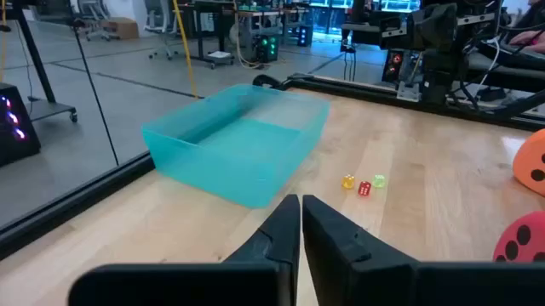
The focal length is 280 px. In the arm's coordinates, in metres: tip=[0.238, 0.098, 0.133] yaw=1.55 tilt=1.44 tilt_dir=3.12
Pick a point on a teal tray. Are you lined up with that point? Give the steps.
Teal tray: at (232, 144)
Spot straight below the gripper: below the image
Offset right in the image ≈ -0.076 m
Offset up in the image ≈ 0.316 m
Image right, in the arm's axes = (cos(yaw), sin(yaw)) = (cos(1.55), sin(1.55)) = (0.021, 1.000)
Image up, in the arm's axes = (-sin(yaw), cos(yaw)) = (-1.000, 0.021)
Move = offset right × image right + offset up × image up = -0.076 × (0.021, 1.000) + 0.316 × (-1.000, 0.021) = (-0.318, -0.069) m
Goal = tip + move = (0.238, 0.098) + (-0.318, -0.069) = (-0.080, 0.029) m
Length of the move = √((-0.318)² + (-0.069)²) = 0.325 m
Lined up (within 0.02 m)? 0.325 ≥ 0.02, so no
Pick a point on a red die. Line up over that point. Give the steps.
Red die: at (521, 243)
Spot straight below the gripper: below the image
Offset right in the image ≈ 0.197 m
Offset up in the image ≈ 0.079 m
Image right, in the arm's axes = (cos(yaw), sin(yaw)) = (cos(1.55), sin(1.55)) = (0.021, 1.000)
Image up, in the arm's axes = (-sin(yaw), cos(yaw)) = (-1.000, 0.021)
Move = offset right × image right + offset up × image up = 0.197 × (0.021, 1.000) + 0.079 × (-1.000, 0.021) = (-0.075, 0.199) m
Goal = tip + move = (0.238, 0.098) + (-0.075, 0.199) = (0.163, 0.297) m
Length of the move = √((-0.075)² + 0.199²) = 0.213 m
Lined up before the move (within 0.02 m)? 0.213 ≥ 0.02, so no
